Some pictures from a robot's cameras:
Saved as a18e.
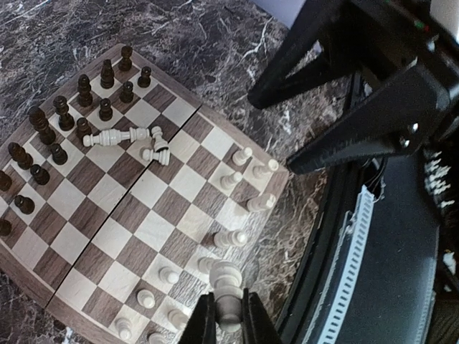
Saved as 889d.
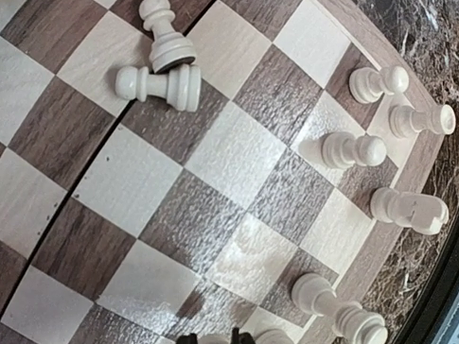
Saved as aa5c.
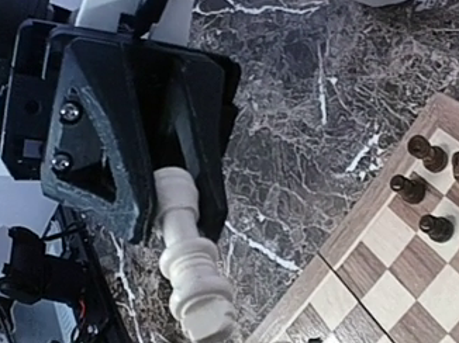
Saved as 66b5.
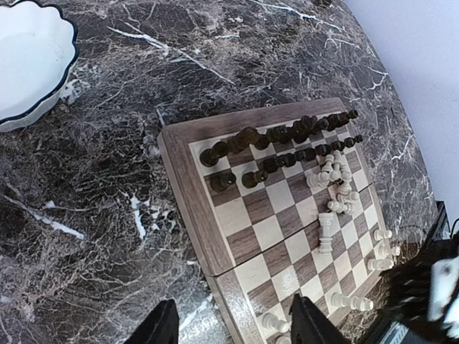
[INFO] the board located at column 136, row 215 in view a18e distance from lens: 22 centimeters.
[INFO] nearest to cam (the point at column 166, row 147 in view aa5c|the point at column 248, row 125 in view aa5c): The point at column 166, row 147 in view aa5c.
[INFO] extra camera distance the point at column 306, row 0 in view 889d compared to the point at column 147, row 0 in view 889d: 3 centimeters.
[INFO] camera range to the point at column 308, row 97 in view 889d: 13 centimeters.
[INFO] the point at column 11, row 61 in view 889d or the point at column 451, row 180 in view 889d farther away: The point at column 451, row 180 in view 889d.
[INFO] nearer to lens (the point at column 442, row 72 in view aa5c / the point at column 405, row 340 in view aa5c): The point at column 405, row 340 in view aa5c.
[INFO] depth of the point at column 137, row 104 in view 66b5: 25 centimeters.
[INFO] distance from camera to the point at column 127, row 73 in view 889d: 10 centimeters.
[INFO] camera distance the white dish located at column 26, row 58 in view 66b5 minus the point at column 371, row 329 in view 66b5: -15 centimeters.
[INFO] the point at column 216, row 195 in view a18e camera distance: 26 centimeters.
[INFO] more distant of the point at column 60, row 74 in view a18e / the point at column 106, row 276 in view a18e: The point at column 60, row 74 in view a18e.
